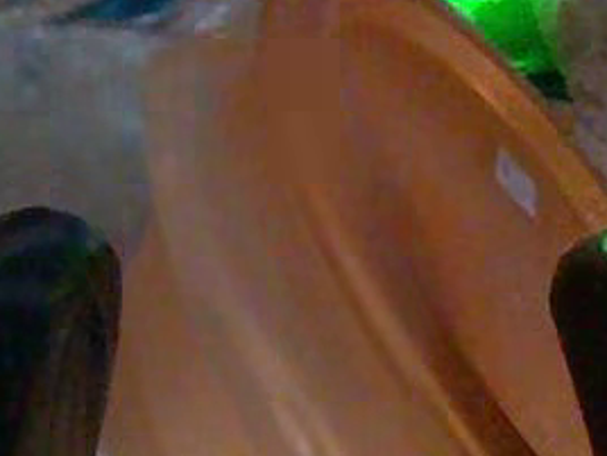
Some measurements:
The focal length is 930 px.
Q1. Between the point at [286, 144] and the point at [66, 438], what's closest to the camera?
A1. Looks like the point at [66, 438].

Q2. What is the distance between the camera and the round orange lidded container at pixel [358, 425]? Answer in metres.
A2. That's 0.096 m.

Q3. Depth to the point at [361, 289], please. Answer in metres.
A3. 0.101 m or so.

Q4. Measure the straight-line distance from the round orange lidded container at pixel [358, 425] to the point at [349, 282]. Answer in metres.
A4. Approximately 0.016 m.

